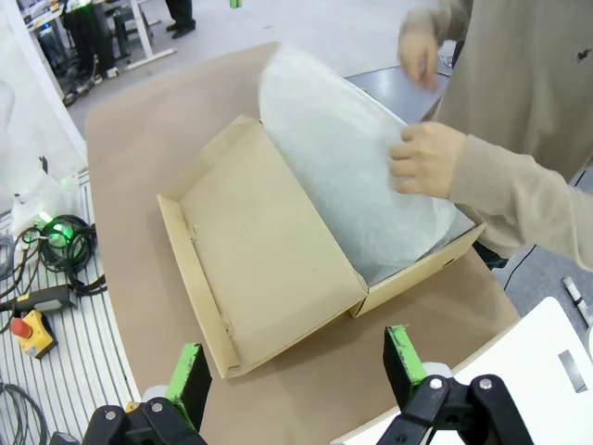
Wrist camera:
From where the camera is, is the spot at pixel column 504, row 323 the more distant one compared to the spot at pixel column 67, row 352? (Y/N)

N.

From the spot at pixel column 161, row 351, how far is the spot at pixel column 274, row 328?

182 millimeters.

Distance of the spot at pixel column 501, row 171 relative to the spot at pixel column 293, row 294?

288 millimeters.

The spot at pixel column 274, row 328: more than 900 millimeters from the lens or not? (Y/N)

N.

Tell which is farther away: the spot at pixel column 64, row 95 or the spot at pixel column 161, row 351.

The spot at pixel column 64, row 95.

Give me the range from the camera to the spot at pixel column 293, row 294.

424 millimeters.

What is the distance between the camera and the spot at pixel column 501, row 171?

297 millimeters.

